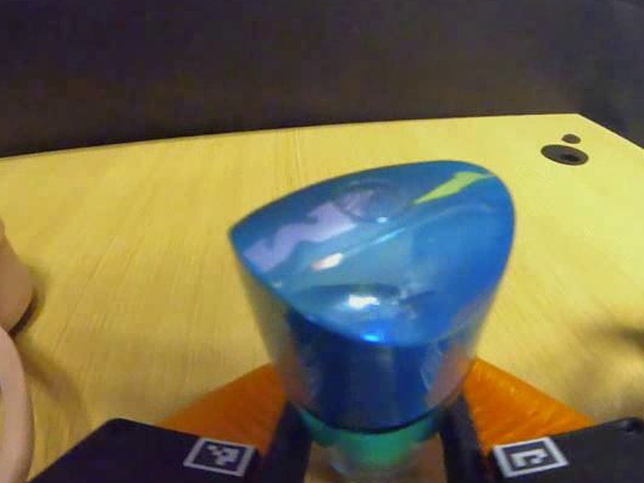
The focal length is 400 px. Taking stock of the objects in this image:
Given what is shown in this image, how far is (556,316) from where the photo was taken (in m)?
0.198

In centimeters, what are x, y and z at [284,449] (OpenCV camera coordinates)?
(-1.2, 5.9, 8.5)

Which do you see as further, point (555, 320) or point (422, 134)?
point (422, 134)

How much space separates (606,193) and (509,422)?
1.044ft

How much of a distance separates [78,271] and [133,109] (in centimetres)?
24.4

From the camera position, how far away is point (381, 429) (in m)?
0.085

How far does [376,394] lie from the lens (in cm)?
7.2

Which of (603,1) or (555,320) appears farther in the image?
(603,1)

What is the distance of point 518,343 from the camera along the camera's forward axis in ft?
0.618

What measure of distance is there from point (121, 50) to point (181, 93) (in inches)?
3.59

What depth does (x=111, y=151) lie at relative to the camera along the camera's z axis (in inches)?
16.97

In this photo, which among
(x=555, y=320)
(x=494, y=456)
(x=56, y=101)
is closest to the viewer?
(x=494, y=456)

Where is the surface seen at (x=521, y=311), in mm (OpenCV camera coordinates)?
(113, 51, 207)

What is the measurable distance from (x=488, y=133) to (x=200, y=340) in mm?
395

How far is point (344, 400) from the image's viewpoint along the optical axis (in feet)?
0.250

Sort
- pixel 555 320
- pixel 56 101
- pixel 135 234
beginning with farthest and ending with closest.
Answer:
pixel 56 101
pixel 135 234
pixel 555 320

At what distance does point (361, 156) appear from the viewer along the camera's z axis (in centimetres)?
38.4

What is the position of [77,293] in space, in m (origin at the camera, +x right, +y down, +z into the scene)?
(-0.173, 0.049, 0.238)

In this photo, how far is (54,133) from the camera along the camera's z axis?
40.8cm

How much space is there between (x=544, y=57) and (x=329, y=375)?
512mm

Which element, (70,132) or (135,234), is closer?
(135,234)

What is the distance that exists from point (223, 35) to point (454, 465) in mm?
413

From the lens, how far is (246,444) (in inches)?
3.37
